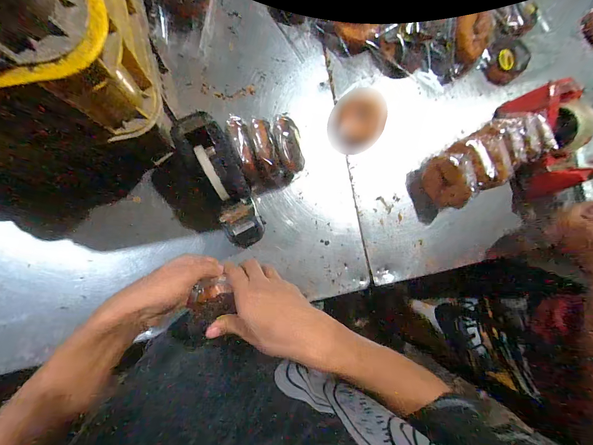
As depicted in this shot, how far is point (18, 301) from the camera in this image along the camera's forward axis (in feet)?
1.458

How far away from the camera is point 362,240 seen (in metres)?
0.532

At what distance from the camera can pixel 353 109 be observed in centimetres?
50.0

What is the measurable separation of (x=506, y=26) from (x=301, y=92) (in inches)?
16.66

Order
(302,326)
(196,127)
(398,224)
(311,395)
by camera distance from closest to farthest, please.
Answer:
(311,395), (302,326), (196,127), (398,224)

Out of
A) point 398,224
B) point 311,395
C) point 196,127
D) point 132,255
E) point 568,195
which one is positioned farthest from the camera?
point 568,195

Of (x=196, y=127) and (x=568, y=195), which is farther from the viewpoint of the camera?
(x=568, y=195)

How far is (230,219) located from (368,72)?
40.1 centimetres

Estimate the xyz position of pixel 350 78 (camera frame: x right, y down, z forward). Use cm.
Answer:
(10.7, -28.5, 54.7)

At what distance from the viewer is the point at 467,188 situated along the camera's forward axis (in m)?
0.465

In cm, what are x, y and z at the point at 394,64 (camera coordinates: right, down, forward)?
(19.2, -30.9, 54.3)

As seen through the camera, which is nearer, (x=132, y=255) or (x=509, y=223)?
(x=132, y=255)

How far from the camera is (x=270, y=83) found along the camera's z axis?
526mm

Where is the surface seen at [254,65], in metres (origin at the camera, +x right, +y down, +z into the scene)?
(-0.081, -0.298, 0.524)

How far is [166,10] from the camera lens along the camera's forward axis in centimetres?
46.8

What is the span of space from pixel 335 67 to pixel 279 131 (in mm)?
223

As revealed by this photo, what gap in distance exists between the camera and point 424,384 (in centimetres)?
30.8

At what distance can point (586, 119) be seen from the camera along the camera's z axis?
46.9 cm

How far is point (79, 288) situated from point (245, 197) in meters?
0.319

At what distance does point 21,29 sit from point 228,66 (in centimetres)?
35.3

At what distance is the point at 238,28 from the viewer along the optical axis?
0.520 meters

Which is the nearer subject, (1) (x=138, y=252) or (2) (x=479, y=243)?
(1) (x=138, y=252)

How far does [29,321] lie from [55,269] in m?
0.092
